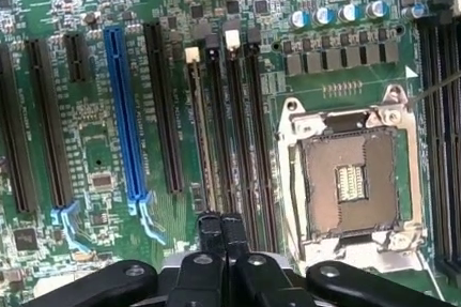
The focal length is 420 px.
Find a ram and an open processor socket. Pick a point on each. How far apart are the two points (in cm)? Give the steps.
Ram: at (200, 136), depth ≈ 22.5 cm
Open processor socket: at (347, 178), depth ≈ 22.9 cm
Offset across the image ≈ 8.3 cm
Depth offset = 22.9 - 22.5 = 0.4 cm
Total distance = √(offset across the image² + depth offset²) = √(8.3² + 0.4²) = 8.3 cm
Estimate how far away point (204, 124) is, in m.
0.224
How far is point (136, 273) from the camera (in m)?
0.102
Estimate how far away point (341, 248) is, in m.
0.230
